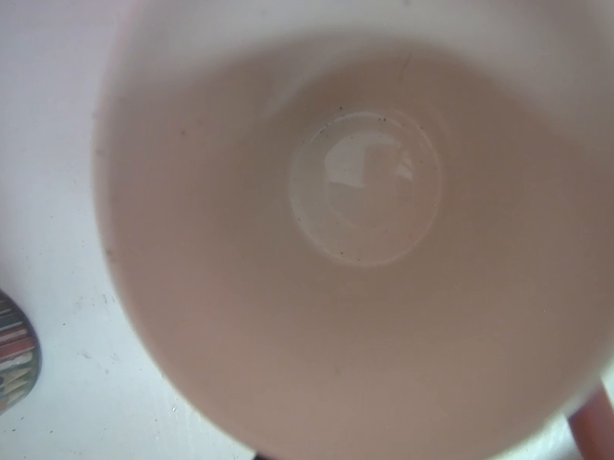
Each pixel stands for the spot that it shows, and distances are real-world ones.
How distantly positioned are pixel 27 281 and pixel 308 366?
6.99 inches

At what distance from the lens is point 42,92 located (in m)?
0.135

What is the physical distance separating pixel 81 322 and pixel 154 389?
0.055 metres

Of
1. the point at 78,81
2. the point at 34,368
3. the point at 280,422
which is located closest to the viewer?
the point at 280,422

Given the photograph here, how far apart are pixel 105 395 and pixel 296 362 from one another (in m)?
0.165

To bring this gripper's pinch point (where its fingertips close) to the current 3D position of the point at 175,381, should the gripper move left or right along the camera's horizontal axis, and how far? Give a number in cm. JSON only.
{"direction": "left", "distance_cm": 3.7}

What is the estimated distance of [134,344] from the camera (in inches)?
6.35

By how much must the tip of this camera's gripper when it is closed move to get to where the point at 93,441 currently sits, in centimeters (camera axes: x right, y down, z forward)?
(-14.4, 7.8, 8.7)

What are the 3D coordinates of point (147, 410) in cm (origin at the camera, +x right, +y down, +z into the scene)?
(-9.7, 10.5, 17.1)

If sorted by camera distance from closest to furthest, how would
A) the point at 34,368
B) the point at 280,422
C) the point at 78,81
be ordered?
1. the point at 280,422
2. the point at 78,81
3. the point at 34,368

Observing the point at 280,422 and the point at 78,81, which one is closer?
the point at 280,422

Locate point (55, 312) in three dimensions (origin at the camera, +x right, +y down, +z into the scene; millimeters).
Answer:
(-143, 44, 162)

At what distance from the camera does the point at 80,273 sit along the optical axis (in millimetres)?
155

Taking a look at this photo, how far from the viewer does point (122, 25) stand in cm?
12.4

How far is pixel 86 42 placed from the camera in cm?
12.7

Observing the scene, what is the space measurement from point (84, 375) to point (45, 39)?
0.170 meters

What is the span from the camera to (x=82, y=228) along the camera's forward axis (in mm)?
148

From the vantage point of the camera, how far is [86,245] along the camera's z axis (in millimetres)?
150

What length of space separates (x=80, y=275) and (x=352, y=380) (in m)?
0.160

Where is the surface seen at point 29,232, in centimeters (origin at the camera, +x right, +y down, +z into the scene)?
(-14.7, 0.1, 15.3)

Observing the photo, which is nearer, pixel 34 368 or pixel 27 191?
pixel 27 191

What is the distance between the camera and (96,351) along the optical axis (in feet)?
0.542

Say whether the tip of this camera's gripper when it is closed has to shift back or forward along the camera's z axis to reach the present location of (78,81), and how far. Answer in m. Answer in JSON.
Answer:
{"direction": "forward", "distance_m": 0.037}

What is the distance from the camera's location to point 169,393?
166 millimetres

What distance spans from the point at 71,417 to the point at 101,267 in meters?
0.102

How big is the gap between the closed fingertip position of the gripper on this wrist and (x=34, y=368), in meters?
0.185
